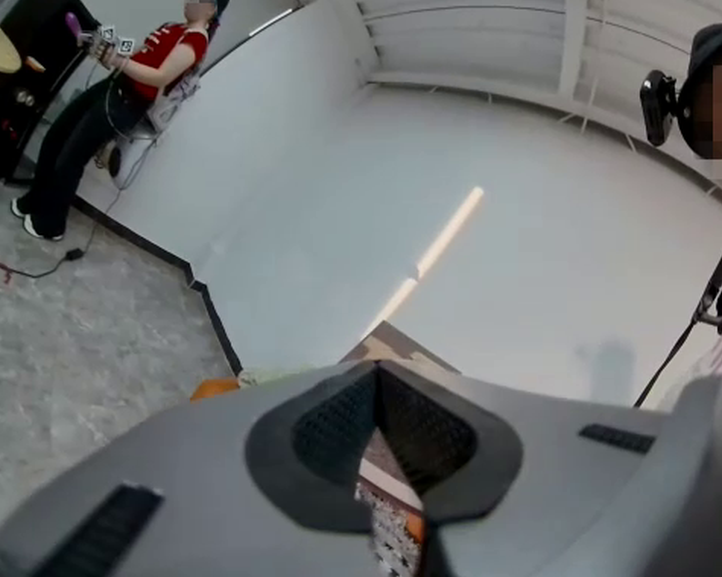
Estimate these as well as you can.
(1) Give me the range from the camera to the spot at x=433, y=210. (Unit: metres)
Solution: The spot at x=433, y=210 sits about 1.113 metres away.
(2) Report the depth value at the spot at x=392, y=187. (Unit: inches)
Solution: Roughly 49.9 inches.
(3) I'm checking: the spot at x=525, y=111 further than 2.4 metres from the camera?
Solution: No
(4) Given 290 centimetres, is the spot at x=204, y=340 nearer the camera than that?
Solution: Yes
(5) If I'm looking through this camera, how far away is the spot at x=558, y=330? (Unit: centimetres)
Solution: Looks like 72.8 centimetres.
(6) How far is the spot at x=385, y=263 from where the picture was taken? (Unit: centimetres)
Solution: Depth: 112.5 centimetres.
